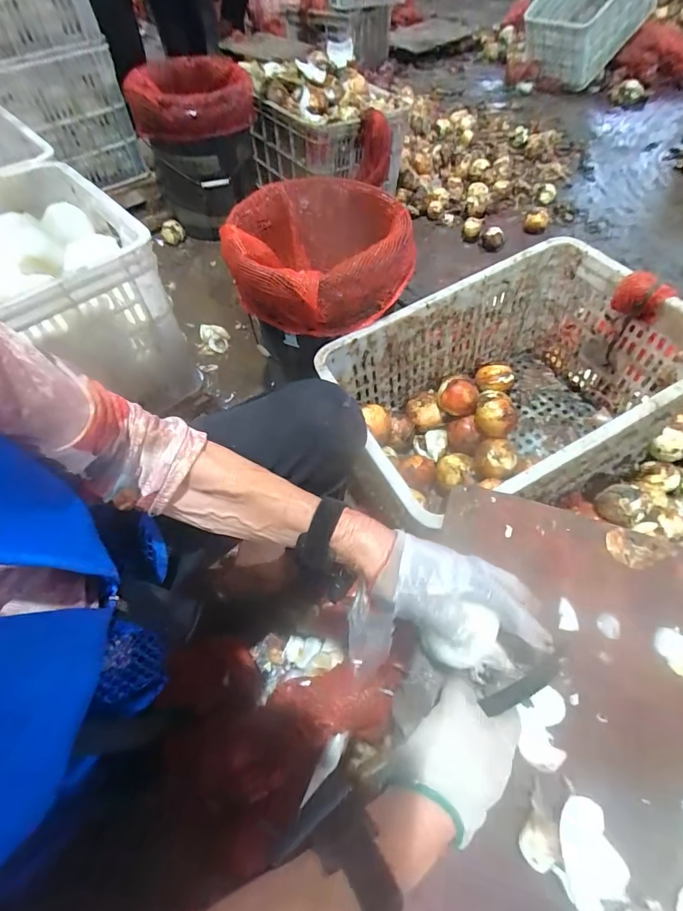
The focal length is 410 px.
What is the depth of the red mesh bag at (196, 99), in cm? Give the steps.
Endpoints: (126, 102), (253, 95)
Physical span: about 35.0 cm
Span in pixels = sqrt((253 - 126)^2 + (102 - 95)^2) = 127 px
Distance = focal length * physical span / span in pixels = 410 * 35.0 / 127 = 113.0 cm
